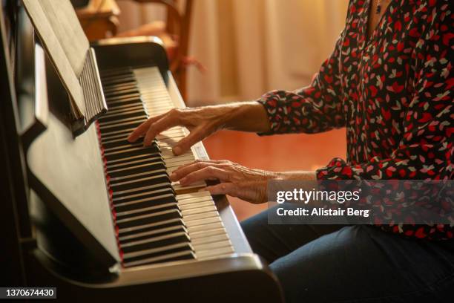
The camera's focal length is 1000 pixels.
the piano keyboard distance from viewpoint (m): 2.18
